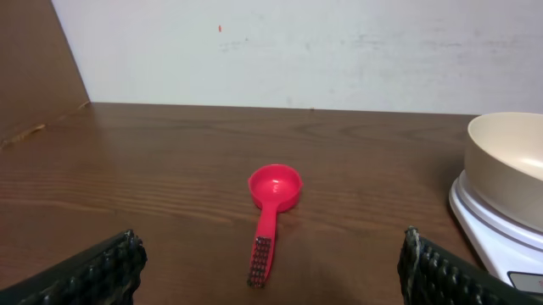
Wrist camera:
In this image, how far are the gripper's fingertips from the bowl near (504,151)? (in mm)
374 millimetres.
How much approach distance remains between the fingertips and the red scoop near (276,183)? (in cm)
23.6 centimetres.
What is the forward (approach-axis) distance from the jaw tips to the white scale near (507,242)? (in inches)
5.1 inches.
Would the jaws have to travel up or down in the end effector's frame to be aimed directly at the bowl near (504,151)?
Down.
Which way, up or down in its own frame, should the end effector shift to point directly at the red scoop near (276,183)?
Down.
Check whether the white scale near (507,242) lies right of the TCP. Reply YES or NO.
YES.
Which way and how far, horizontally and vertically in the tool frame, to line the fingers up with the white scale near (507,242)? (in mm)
Right 228 millimetres; down 123 millimetres.
